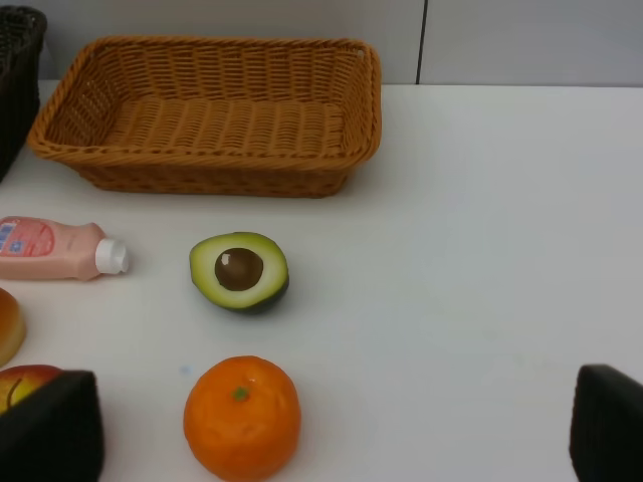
If I want the jaws centered on the tangerine vertically in the wrist view, how far up or down do I go (centimeters)?
Answer: 15.1 centimeters down
How far forward must the end effector still travel before its fingertips come level with the pink bottle (centimeters)?
Answer: 34.0 centimeters
How big is the sideways gap from the hand to the tangerine, and which way (centimeters)?
Answer: 4.9 centimeters to the left
Teleop check — nudging the hand 100 centimeters forward, would it still be short of the tan basket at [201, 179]? (Y/N)
Answer: N
The pink bottle sits on which side of the fingers, left or right?
Answer: left
For the tan basket, what's the left/right correction for the gripper (centimeters)?
Answer: 10.5 centimeters to the left
